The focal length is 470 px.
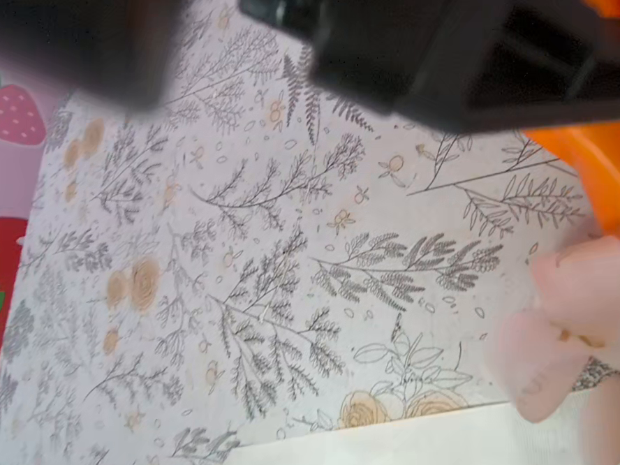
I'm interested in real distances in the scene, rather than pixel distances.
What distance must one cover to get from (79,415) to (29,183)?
325mm

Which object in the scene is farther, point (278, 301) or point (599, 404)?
point (278, 301)

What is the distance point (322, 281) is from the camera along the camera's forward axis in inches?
10.33

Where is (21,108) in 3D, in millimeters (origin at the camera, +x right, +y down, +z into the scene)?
(-332, -137, 622)

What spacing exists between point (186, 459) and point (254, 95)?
227 mm

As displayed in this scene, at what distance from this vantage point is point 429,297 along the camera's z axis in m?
0.215

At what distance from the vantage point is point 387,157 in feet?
0.814

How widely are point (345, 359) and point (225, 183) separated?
0.503ft

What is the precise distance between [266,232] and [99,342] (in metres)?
0.196

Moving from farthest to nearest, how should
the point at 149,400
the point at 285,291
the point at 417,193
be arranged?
the point at 149,400 > the point at 285,291 > the point at 417,193

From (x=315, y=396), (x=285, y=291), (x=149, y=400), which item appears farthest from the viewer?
(x=149, y=400)

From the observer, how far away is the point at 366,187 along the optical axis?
0.254 metres

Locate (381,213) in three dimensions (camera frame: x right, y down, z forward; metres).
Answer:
(0.039, -0.009, 0.244)

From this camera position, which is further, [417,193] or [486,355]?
[417,193]

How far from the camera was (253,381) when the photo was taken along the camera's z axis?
284 millimetres

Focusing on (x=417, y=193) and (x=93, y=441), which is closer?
(x=417, y=193)

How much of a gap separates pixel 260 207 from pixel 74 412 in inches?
9.58

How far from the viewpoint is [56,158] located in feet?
1.790

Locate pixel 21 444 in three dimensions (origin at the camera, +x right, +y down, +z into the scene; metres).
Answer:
(-0.251, 0.178, 0.468)

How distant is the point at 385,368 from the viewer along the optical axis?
225 mm

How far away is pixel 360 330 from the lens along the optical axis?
0.783ft

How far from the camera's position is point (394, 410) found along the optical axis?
8.54 inches

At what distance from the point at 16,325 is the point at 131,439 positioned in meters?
0.244
